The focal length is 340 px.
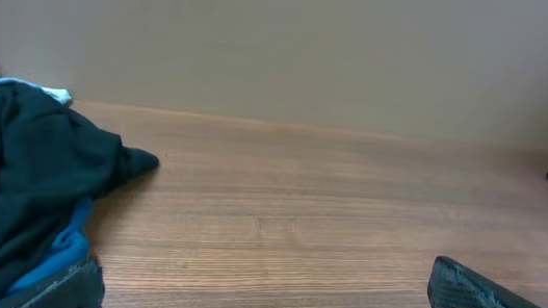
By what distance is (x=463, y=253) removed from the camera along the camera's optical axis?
15.98 inches

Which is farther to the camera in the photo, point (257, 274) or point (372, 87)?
point (372, 87)

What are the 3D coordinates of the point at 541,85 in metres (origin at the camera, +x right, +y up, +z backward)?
(0.547, 0.140, -0.691)

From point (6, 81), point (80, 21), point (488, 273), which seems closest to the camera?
point (6, 81)

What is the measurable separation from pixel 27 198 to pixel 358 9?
52.1 cm

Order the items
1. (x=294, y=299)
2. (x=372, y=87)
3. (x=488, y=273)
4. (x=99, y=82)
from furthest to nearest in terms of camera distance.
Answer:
1. (x=372, y=87)
2. (x=99, y=82)
3. (x=488, y=273)
4. (x=294, y=299)

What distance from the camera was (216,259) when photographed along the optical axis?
32.5 cm

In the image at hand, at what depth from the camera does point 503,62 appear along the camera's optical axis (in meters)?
0.649

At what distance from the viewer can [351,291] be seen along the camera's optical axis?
0.323m

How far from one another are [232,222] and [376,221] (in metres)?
0.186

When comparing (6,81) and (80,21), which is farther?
(80,21)

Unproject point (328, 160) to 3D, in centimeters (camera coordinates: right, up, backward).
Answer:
(8.7, -1.1, -54.8)

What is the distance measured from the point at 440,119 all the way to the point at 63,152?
0.671 metres

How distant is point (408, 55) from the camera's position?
614mm

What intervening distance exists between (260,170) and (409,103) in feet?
1.197

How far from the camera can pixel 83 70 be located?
0.546 m

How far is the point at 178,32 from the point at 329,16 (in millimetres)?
246

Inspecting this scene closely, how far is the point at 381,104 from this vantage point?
662 millimetres

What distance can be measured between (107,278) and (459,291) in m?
0.284

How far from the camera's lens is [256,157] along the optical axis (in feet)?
1.675

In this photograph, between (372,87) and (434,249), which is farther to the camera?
(372,87)

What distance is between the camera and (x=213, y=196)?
1.349 ft

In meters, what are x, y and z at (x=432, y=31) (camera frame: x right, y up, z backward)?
(0.278, 0.215, -0.593)
